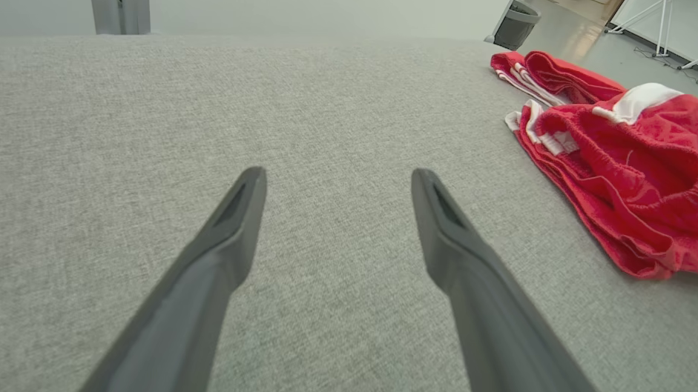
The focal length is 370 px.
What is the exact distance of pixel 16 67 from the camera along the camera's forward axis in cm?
19.8

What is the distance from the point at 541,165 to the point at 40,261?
11.89 inches

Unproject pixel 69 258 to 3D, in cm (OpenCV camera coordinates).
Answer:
(-10.4, 2.4, 12.9)

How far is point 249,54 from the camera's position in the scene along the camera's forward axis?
0.29 metres

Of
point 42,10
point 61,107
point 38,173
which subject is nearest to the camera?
point 38,173

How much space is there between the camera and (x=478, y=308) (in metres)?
0.07

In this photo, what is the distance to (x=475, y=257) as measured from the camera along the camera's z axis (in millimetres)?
77

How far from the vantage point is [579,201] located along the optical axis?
250 mm

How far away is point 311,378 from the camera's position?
13.0 centimetres

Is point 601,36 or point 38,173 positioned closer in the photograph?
point 38,173

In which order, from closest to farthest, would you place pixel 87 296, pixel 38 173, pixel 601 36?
pixel 87 296 → pixel 38 173 → pixel 601 36

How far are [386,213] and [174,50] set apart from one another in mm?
212

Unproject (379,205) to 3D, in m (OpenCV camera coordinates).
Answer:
(0.017, 0.005, 0.195)

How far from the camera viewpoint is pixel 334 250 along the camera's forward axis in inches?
6.60

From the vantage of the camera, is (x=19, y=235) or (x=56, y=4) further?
(x=56, y=4)

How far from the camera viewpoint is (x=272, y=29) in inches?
25.38

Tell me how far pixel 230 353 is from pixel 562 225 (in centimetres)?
21.0

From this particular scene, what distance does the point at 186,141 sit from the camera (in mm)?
187

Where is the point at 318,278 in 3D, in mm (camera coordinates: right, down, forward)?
(-13, 34, 156)

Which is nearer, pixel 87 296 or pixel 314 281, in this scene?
pixel 87 296

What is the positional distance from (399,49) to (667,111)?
245 millimetres

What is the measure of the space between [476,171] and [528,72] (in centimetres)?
21.5

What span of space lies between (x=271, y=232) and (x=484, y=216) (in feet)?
0.41
